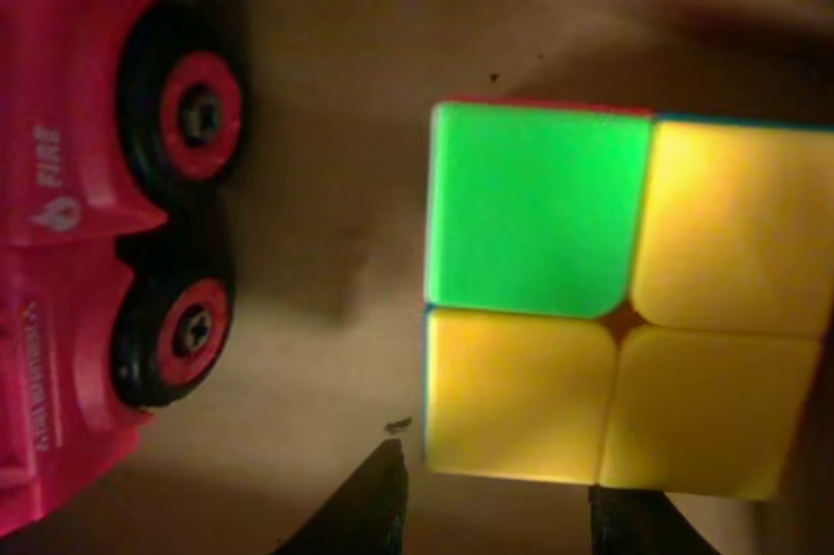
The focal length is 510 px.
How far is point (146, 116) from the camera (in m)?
0.082
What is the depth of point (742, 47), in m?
0.099
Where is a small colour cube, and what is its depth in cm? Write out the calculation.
Location: (521, 367)
Edge pixels: (426, 390), (607, 404)
Apparent size = √((607 − 426)² + (404 − 390)²) = 182 px
Physical size ≈ 2.6 cm
Depth = focal length × physical size ÷ apparent size = 510 × 2.6 ÷ 182 = 7.3 cm
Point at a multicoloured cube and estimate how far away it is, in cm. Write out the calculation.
Location: (641, 232)
Edge pixels: (427, 281), (830, 316)
Apparent size = √((830 − 427)² + (316 − 281)²) = 405 px
Physical size ≈ 5.3 cm
Depth = focal length × physical size ÷ apparent size = 510 × 5.3 ÷ 405 = 6.7 cm
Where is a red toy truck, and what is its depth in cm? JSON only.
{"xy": [116, 99], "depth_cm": 7.8}
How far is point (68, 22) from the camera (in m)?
0.071
